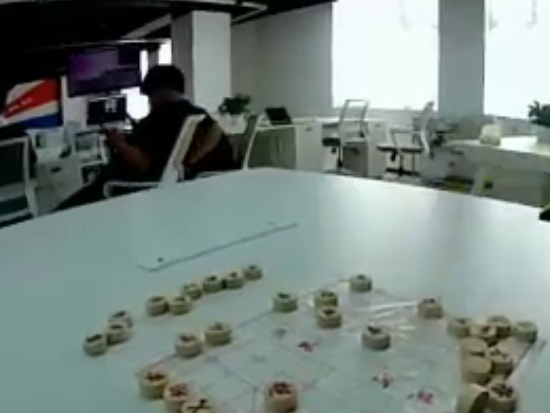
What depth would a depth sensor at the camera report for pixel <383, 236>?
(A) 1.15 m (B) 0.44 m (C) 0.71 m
C
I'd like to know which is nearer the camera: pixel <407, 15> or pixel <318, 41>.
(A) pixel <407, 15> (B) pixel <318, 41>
A
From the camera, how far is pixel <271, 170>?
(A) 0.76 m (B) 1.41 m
B
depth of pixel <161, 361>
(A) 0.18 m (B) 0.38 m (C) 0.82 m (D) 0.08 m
B
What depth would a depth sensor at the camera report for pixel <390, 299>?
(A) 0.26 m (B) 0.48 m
B
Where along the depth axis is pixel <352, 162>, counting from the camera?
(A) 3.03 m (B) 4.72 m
B
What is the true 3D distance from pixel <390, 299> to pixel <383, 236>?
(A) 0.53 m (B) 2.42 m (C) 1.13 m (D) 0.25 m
D
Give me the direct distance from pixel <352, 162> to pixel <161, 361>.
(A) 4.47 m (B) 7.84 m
A
